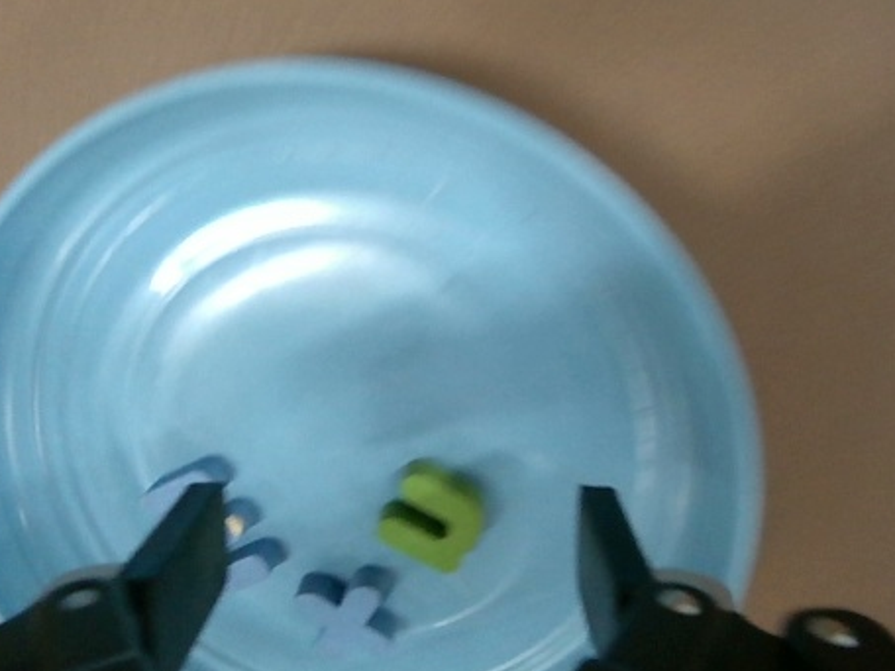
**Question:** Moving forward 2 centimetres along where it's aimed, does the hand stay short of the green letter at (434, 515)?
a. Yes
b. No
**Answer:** a

